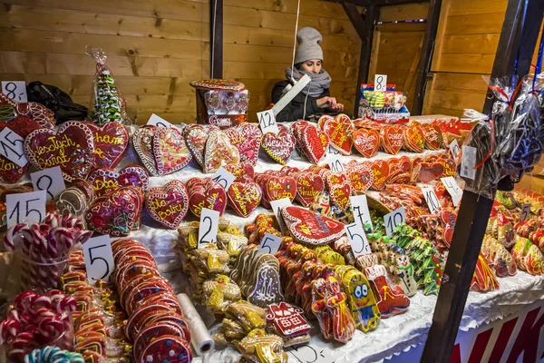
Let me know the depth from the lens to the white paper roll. 1.25 m
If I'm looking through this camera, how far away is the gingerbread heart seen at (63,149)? 1.56 m
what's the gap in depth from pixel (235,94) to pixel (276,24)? 1.61 m
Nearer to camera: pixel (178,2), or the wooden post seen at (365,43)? pixel (178,2)
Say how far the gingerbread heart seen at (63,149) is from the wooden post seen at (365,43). 3.02 m
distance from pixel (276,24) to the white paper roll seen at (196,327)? 2.76 m
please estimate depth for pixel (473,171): 1.28 m
